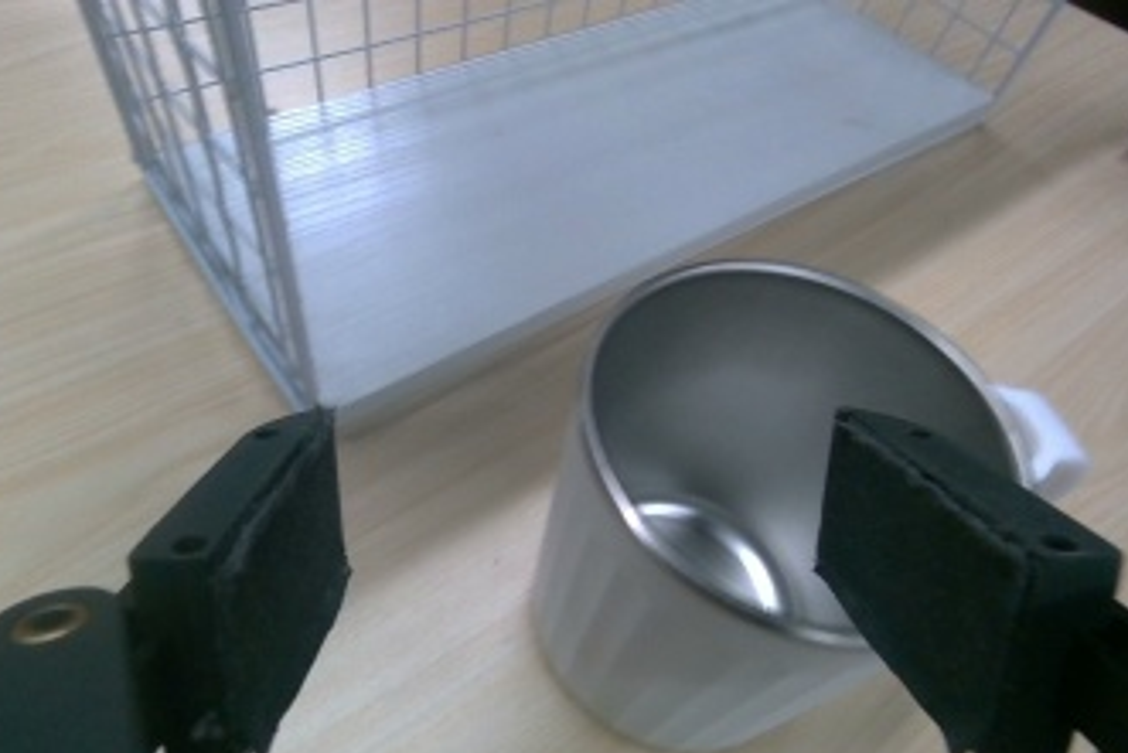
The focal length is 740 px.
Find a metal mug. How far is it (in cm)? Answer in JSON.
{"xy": [700, 638], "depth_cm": 13.0}
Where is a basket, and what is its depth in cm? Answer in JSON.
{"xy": [434, 165], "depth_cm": 30.9}
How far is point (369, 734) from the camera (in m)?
0.195
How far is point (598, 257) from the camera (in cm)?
28.6
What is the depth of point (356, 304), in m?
0.260
